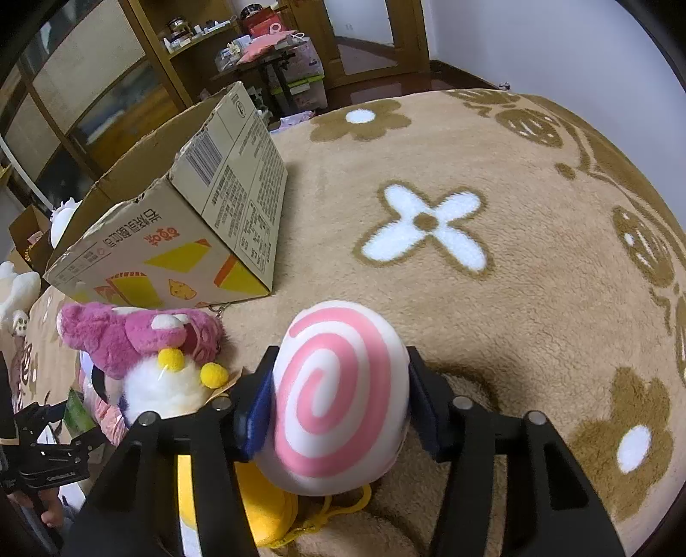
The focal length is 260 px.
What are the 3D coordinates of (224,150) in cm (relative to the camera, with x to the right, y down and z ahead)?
(-7.4, -8.5, 14.0)

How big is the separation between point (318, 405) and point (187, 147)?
13.0 centimetres

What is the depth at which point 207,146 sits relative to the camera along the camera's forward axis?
0.121 metres

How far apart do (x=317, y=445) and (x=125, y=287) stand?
0.624ft

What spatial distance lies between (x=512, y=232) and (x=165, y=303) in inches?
10.47

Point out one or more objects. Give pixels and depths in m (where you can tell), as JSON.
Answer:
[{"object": "swirl ball", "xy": [339, 399], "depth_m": 0.079}, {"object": "pink plush", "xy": [142, 339], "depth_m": 0.117}, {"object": "yellow plush", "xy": [257, 506]}, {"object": "box", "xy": [180, 227], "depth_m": 0.113}]

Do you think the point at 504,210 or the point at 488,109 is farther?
the point at 488,109

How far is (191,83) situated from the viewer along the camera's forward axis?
81.7 cm

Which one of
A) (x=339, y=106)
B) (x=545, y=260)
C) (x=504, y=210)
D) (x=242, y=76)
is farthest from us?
(x=339, y=106)

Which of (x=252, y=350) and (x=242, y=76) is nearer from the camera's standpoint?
(x=252, y=350)

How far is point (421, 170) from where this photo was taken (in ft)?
0.660

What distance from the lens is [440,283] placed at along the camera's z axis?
150 millimetres

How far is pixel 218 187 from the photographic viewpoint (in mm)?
132

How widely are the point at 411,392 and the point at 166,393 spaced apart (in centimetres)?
12.3

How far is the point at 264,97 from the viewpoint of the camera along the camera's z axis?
43.66 inches

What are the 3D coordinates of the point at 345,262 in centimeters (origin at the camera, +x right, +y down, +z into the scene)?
(0.3, -1.5, 17.8)

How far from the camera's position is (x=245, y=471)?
0.090 metres

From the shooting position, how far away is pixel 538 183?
161 millimetres
